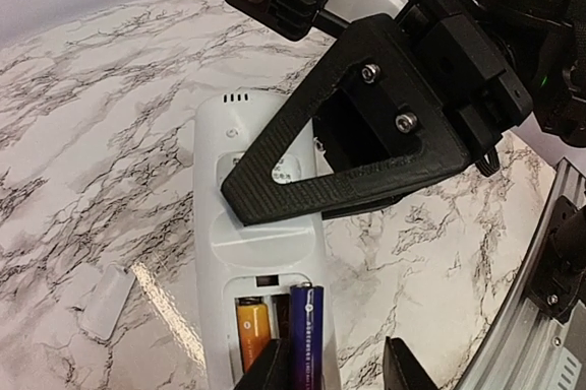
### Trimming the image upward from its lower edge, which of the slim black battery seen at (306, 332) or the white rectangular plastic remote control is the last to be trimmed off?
The white rectangular plastic remote control.

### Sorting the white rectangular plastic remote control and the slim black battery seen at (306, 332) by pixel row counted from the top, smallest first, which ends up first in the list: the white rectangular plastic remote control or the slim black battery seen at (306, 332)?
The white rectangular plastic remote control.

